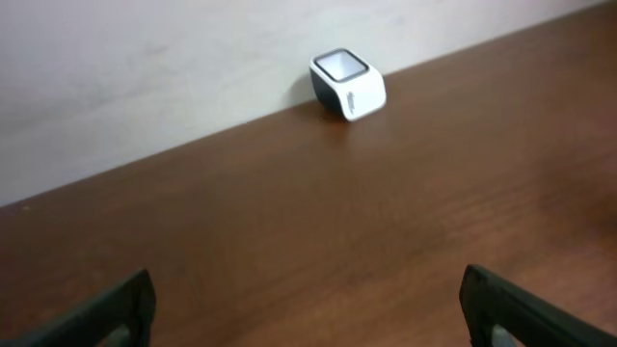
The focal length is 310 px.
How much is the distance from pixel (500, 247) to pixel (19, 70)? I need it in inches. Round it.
27 in
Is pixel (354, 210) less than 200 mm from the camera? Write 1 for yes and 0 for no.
0
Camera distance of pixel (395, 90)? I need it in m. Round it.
0.60 m
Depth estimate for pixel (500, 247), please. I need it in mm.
285 mm
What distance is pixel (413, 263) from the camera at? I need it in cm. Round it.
29 cm
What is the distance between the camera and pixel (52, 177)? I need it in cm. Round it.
57 cm
